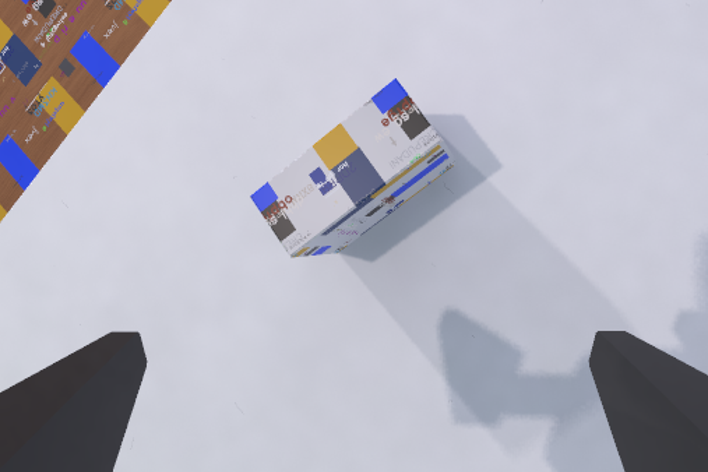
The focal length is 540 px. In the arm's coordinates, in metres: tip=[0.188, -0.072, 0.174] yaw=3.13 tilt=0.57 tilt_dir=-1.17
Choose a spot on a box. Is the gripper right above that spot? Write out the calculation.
Box: at (354, 175)
Going straight down, the gripper lands at: (443, 286)
Offset right in the picture ≈ -0.026 m
Offset up in the picture ≈ 0.045 m
Picture right, in the arm's axes = (cos(yaw), sin(yaw)) = (cos(3.13), sin(3.13)) = (-1.000, 0.012)
Picture up, in the arm's axes = (-sin(yaw), cos(yaw)) = (-0.012, -1.000)
Move = offset right × picture right + offset up × picture up = -0.026 × (-1.000, 0.012) + 0.045 × (-0.012, -1.000) = (0.025, -0.045) m
Target = tip + move = (0.188, -0.072) + (0.025, -0.045) = (0.213, -0.117) m
Length of the move = √(0.025² + (-0.045)²) = 0.051 m
Lined up (within 0.02 m)? 0.051 ≥ 0.02, so no
